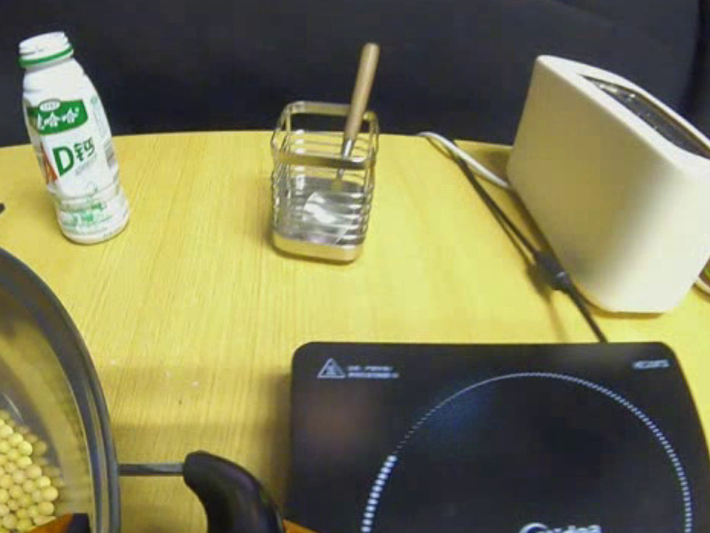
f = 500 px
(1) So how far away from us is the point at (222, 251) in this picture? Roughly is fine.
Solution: 40 centimetres
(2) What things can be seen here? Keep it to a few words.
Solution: Bottle, wire basket, utensil, toaster, cable, cooktop, pan, yellowish balls, table
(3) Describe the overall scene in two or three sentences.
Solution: A light wooden table holds several kitchen items, seen from above at an angle. Along the back are a bottle, a wire basket with a utensil in it and a pale toaster, while a flat black cooktop and part of a round pan with small yellowish balls are nearer the camera. The background behind the table is dark.
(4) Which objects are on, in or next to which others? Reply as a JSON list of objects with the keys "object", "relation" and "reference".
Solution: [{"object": "utensil with wooden handle", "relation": "in", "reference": "wire basket"}, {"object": "small yellowish balls", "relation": "in", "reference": "round pan"}, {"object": "bottle", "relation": "on", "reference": "table"}, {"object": "black cable", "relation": "next to", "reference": "toaster"}]
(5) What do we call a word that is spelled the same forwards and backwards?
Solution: A word that reads the same in both directions is called a palindrome.
